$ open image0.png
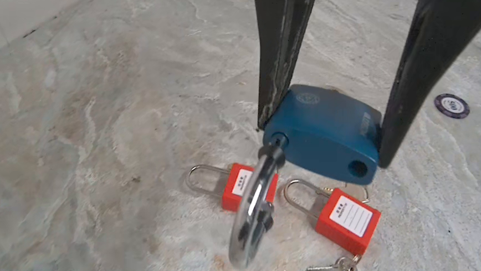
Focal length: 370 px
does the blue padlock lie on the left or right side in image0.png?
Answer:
right
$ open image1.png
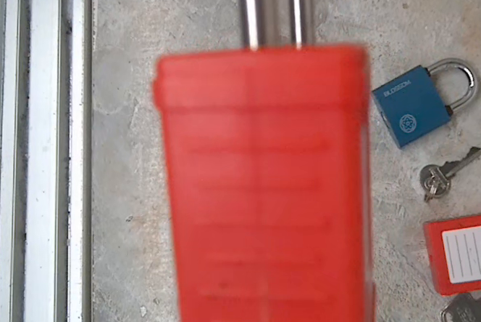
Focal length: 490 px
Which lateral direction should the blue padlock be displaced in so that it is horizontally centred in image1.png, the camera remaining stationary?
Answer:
left
